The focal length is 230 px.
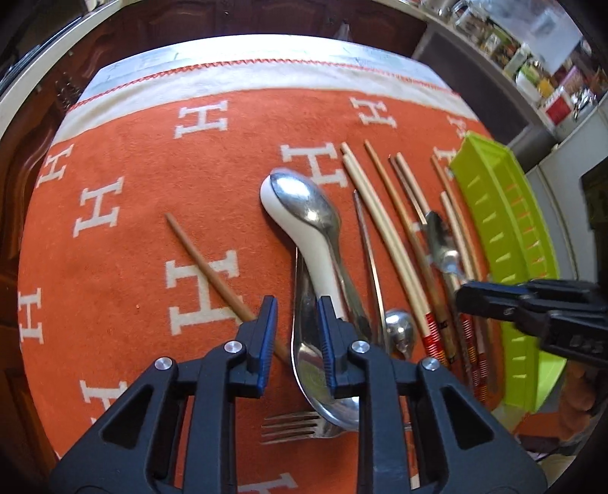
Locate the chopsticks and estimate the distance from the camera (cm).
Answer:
(380, 228), 16.0 cm

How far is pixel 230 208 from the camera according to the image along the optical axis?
0.488 feet

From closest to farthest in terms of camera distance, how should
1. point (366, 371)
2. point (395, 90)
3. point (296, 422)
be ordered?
point (366, 371)
point (296, 422)
point (395, 90)

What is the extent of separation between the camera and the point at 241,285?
0.434 feet

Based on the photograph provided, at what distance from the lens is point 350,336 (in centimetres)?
8.6

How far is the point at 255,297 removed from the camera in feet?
0.43

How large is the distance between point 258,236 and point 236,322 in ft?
0.18

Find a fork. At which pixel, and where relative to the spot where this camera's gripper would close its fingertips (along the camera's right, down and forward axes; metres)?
(292, 425), offset (-0.003, 0.075, -0.025)

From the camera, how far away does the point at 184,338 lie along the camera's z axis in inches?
4.50

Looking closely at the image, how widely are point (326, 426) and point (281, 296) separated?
0.09 m

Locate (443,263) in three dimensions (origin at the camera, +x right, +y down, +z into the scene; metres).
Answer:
(0.094, 0.016, 0.130)

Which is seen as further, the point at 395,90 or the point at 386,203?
the point at 395,90

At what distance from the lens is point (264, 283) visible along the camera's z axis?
0.14 metres

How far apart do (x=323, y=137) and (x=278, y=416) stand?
209 millimetres

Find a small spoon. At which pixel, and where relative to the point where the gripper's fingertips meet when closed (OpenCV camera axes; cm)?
(399, 326), offset (6.6, 2.3, 0.4)

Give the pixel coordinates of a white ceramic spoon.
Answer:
(300, 235)

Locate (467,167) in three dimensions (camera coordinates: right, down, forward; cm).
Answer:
(17.6, -7.4, 18.7)

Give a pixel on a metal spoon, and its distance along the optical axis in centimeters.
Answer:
[304, 197], 14.1 centimeters

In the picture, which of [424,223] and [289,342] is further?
[424,223]

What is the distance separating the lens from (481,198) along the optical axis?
0.577 ft

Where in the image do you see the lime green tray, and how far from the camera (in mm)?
(494, 212), 162 mm

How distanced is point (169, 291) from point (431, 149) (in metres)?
0.28

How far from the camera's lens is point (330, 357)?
75 millimetres
